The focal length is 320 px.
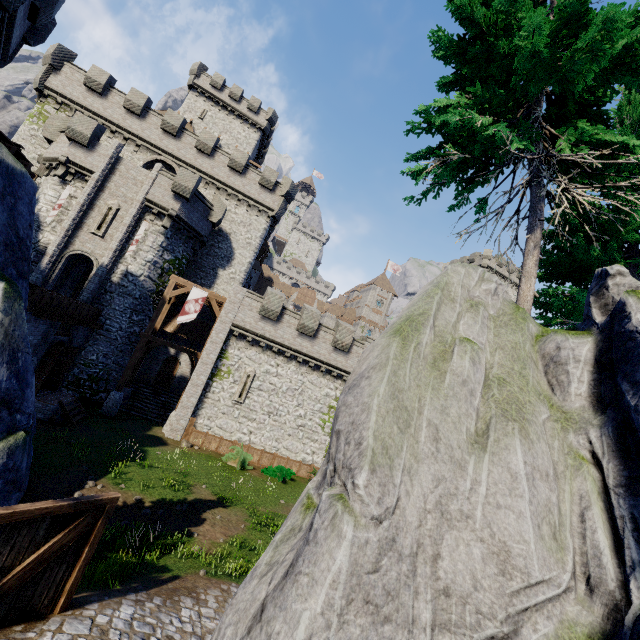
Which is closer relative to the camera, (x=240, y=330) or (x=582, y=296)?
(x=582, y=296)

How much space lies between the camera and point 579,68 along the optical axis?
5508 mm

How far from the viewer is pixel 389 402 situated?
101 inches

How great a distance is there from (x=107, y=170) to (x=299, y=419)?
22102 millimetres

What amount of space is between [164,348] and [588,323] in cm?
2759

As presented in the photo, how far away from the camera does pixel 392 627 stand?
1.77 m

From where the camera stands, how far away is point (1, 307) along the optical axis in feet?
28.1

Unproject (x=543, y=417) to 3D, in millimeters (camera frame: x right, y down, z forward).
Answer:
(1945, 849, 2785)

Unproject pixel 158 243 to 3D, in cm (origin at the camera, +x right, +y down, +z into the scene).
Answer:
(-1178, -558, 2334)

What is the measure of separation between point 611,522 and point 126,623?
7.72 meters

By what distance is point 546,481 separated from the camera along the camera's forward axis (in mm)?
2328

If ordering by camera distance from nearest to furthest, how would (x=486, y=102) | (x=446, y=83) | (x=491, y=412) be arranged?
(x=491, y=412)
(x=486, y=102)
(x=446, y=83)

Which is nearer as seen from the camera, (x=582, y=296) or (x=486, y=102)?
(x=486, y=102)

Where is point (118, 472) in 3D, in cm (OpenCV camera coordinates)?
(-835, 632, 1326)

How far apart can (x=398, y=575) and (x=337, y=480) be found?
0.62 meters

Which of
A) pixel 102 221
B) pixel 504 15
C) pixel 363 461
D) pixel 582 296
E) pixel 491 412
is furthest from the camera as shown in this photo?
pixel 102 221

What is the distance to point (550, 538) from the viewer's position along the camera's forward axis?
212 centimetres

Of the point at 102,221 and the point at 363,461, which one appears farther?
the point at 102,221

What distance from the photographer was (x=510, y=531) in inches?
81.8

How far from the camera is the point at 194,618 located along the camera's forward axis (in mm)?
6996

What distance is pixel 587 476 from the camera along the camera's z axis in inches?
94.0

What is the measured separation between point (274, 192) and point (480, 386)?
30799 mm

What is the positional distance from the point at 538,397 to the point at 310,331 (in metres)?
20.8
